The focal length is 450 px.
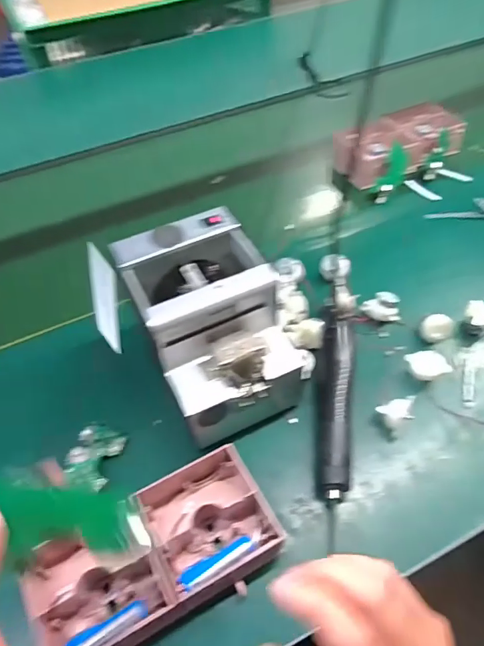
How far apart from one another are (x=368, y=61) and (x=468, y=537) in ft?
4.481

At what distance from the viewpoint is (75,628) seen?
0.346 metres

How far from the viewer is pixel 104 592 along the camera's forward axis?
370 millimetres

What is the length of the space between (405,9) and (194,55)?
1.894 ft

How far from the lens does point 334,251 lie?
670mm

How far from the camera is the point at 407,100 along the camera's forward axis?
53.25 inches

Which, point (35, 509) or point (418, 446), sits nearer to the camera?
point (35, 509)

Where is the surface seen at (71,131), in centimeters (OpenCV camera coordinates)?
(-48.1, -52.9, 134.7)

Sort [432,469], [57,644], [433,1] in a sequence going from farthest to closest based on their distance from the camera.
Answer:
1. [433,1]
2. [432,469]
3. [57,644]

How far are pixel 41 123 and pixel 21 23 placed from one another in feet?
0.695

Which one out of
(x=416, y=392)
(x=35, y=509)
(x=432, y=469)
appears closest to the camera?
(x=35, y=509)

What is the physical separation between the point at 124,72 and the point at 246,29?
0.360m

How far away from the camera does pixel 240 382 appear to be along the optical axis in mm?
425

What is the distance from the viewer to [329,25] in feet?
4.395

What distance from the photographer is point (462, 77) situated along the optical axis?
4.256ft

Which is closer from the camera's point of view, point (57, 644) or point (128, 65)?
point (57, 644)

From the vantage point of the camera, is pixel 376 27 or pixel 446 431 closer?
pixel 446 431

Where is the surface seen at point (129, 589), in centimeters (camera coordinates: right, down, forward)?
(-9.6, 23.0, 36.4)

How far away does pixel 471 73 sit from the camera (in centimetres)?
128.7

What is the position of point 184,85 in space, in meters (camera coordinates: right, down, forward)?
(-0.169, -0.692, 1.432)

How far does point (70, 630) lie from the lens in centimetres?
34.4

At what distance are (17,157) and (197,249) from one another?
3.321 feet

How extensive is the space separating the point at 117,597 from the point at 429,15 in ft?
4.895
